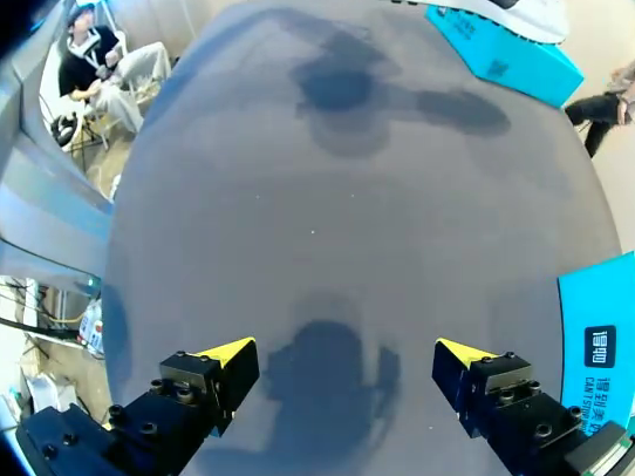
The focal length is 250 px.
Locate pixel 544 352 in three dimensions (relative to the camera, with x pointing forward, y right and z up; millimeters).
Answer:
(189, 288, -145)

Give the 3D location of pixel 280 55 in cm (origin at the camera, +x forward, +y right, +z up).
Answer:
(36.5, -7.9, 33.9)

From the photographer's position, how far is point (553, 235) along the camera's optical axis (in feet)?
0.779

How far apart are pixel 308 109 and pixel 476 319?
13.24 inches

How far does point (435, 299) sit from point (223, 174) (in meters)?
0.281

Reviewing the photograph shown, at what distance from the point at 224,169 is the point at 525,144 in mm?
473

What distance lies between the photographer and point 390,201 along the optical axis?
261 mm

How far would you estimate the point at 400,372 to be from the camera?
205 mm

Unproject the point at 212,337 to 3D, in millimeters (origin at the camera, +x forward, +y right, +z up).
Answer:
(224, -111, -99)

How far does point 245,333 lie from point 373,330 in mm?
126

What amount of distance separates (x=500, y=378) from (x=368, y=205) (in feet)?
0.714

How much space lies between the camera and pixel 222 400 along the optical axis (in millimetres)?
68

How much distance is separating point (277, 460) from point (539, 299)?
0.370m

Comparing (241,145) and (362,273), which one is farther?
(241,145)

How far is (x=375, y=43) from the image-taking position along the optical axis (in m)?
0.373

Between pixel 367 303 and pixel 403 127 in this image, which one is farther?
pixel 403 127

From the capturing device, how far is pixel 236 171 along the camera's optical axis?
282mm

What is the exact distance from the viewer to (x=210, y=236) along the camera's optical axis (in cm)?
25.8

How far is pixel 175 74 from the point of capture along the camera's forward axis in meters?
0.381

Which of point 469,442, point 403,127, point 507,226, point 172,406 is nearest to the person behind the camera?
point 172,406

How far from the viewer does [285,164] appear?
0.281m

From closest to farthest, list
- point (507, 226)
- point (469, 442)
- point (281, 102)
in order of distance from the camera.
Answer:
point (469, 442), point (507, 226), point (281, 102)

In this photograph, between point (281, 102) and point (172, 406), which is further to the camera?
point (281, 102)
